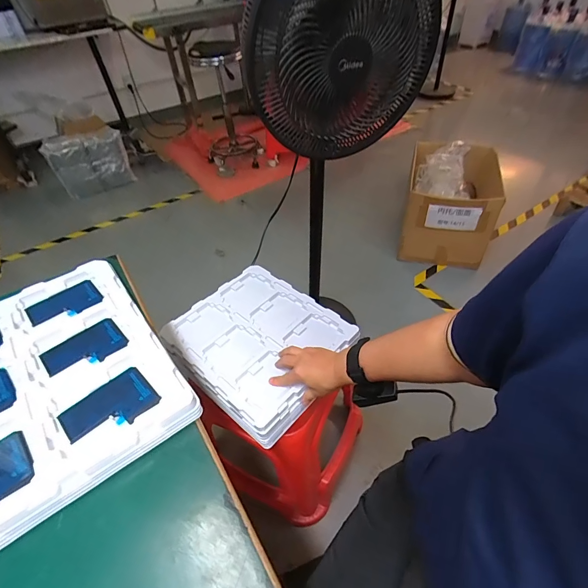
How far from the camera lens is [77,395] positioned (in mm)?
389

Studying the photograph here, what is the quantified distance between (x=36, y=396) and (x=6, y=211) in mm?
2182

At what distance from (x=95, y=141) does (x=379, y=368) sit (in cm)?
214.0

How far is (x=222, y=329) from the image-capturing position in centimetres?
73.0

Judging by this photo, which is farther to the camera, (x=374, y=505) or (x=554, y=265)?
(x=374, y=505)

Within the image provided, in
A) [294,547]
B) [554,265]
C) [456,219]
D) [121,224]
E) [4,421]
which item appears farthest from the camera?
[121,224]

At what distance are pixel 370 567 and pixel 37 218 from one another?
2472mm

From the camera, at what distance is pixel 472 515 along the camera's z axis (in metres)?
0.222

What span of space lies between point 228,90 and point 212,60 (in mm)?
206

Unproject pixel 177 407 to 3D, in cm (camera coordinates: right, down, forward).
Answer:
(-12.3, 12.0, 36.8)

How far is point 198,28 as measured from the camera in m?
2.200

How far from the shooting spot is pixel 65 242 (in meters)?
1.874

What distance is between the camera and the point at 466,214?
1.368m

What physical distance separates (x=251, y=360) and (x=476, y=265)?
1272 mm

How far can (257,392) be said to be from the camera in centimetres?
62.1

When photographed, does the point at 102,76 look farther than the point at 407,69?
Yes

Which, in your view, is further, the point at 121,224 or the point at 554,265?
the point at 121,224

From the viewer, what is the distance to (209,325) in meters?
0.738

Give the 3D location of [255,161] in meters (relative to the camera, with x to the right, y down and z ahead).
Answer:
(-0.246, -0.841, 2.262)

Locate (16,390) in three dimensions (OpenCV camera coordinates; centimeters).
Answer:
(-30.6, 10.7, 39.2)

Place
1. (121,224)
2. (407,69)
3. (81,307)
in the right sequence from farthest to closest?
(121,224)
(407,69)
(81,307)

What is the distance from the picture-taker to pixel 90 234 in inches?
76.67

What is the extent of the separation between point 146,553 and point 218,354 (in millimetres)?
394
